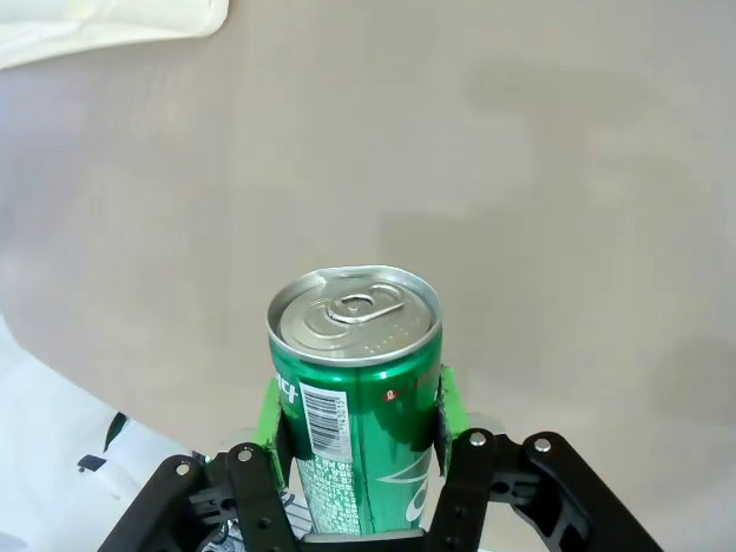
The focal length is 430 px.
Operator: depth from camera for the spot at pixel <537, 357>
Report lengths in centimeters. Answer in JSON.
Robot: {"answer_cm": 21.6}
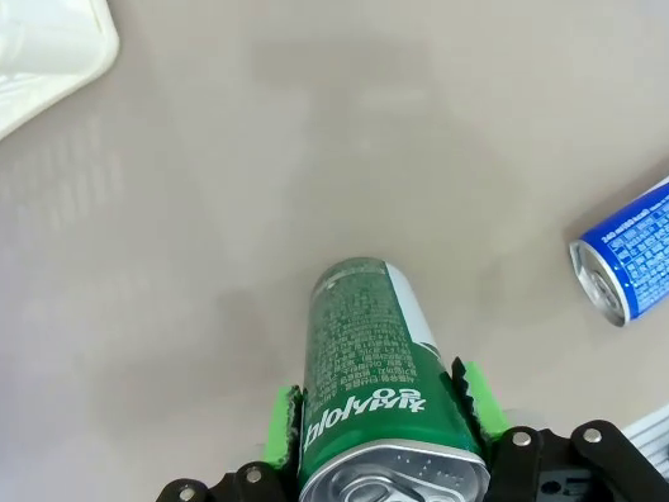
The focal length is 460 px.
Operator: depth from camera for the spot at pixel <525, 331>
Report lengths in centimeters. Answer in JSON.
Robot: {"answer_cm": 24.2}
